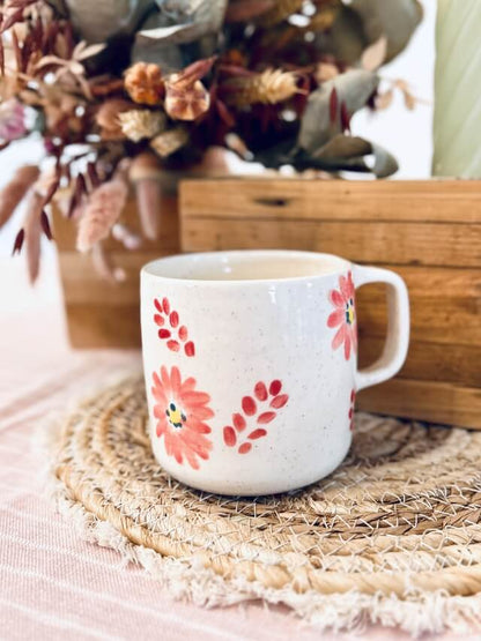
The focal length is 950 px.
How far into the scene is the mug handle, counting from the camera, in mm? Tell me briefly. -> The depth is 405 mm.
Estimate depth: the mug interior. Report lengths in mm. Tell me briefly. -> About 429 mm from the camera.
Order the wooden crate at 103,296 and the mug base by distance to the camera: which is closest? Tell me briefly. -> the mug base
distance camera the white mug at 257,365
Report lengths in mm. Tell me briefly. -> Approximately 355 mm.
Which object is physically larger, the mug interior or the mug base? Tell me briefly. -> The mug interior is physically larger.
